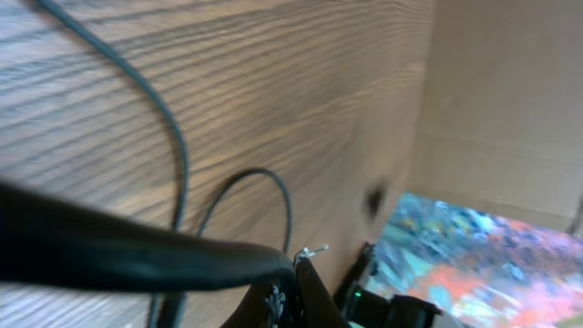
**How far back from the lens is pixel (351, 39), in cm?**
Roughly 37.2 cm.

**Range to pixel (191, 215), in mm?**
Estimated at 210 mm.

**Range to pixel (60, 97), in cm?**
13.0 cm, roughly.

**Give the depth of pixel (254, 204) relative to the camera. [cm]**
27.2 cm from the camera.

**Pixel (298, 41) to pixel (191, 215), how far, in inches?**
I get 7.2 in.

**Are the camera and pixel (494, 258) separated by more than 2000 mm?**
Nope

